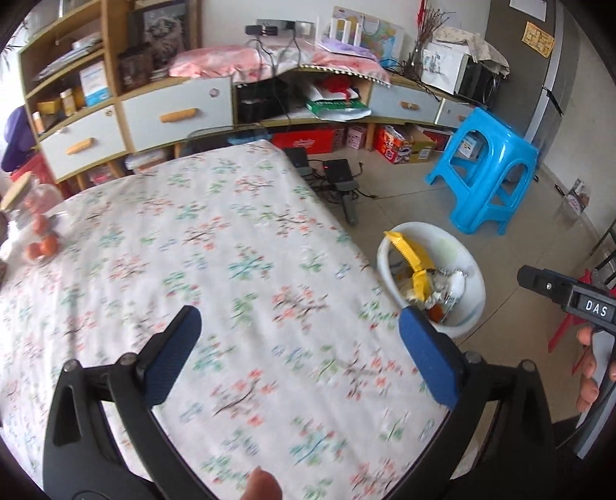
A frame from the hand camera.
### Figure out the depth difference between pixel [240, 164] and the closer floral tablecloth @ [216, 246]
In centimetres, please. Just the number.
10.6

### Distance from camera: which is greater, the low cabinet @ [153, 115] or pixel [207, 161]?
low cabinet @ [153, 115]

### How far back from the lens is pixel [376, 125] in centimetres? Just the number.
103.6

### At what distance from the camera does pixel [393, 394] appear in centimetres? Just the number.
17.6

### Does pixel [287, 350] appear deeper in the image than pixel [154, 224]? Yes or no?
No.

### Please estimate how far the low cabinet @ [153, 115] lies from the floral tablecloth @ [216, 246]. In centimetres, please. Just the number.
62.0

### Can you measure pixel [207, 161] to pixel [154, 224] in centimetres? Just the number.
15.7

### What's the depth to pixel [432, 193] in centimetres? Just the number.
93.8

